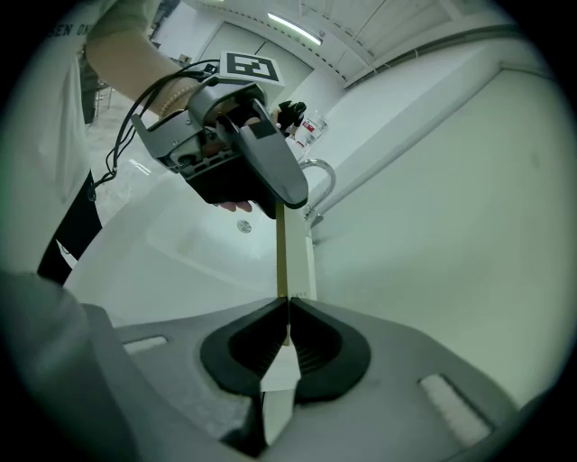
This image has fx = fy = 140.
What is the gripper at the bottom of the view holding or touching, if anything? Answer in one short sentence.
It is pinching the end of a long, thin object with a white face and a tan edge.

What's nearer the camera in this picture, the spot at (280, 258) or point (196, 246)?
That's the spot at (280, 258).

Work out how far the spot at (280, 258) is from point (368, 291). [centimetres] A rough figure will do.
Looks like 38 centimeters.

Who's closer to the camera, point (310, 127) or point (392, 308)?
Point (392, 308) is in front.

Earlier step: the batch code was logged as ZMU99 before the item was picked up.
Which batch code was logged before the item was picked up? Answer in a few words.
Batch code ZMU99

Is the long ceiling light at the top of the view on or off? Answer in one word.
On

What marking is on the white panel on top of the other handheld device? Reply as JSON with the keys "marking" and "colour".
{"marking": "square blocky code marker", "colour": "black on white"}

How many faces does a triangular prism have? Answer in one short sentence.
A triangular prism has five faces.

